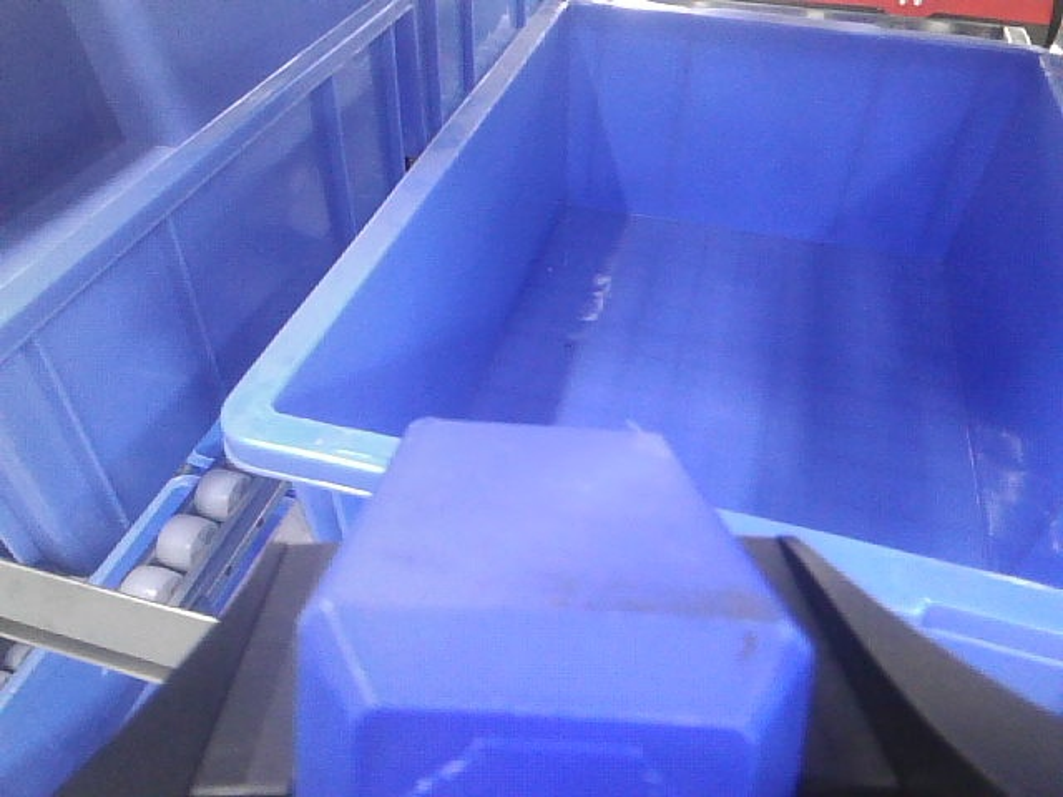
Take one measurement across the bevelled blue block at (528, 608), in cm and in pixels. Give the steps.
Real size ≈ 3.9 cm
Edges: (306, 608), (779, 608)
Size in the image = 779 − 306 = 473 px
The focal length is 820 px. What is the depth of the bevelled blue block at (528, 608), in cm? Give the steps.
Distance from the camera = focal length × real size ÷ size in the image = 820 × 3.9 ÷ 473 = 6.8 cm
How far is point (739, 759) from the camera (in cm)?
6.0
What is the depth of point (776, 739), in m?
0.063
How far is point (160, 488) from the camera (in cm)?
47.2
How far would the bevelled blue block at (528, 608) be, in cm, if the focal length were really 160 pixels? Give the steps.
Distance from the camera = focal length × real size ÷ size in the image = 160 × 3.9 ÷ 473 = 1.3 cm
